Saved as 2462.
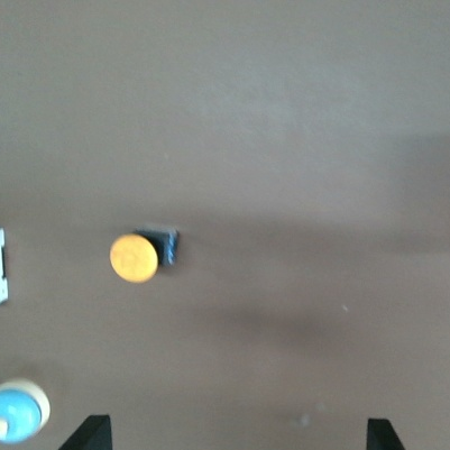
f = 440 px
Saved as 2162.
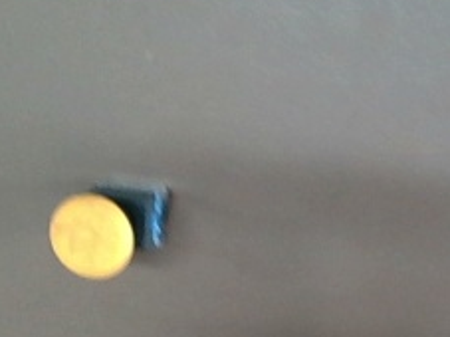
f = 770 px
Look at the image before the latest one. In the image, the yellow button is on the left.
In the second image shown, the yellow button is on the left.
